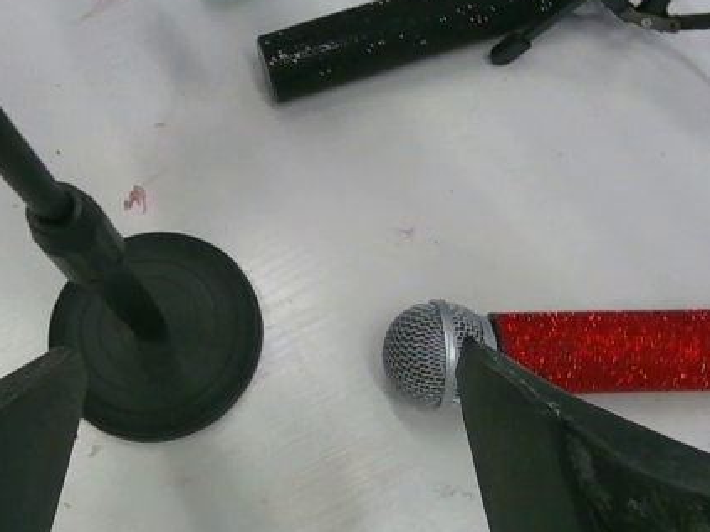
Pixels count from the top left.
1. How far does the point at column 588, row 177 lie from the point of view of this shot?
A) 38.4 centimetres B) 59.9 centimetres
A
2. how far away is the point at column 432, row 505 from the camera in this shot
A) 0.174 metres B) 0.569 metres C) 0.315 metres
C
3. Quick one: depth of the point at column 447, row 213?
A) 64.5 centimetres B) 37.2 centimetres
B
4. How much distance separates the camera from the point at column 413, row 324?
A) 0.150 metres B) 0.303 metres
B
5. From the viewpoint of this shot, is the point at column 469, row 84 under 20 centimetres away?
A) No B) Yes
A
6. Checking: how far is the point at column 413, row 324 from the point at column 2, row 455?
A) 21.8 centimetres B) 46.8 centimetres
A
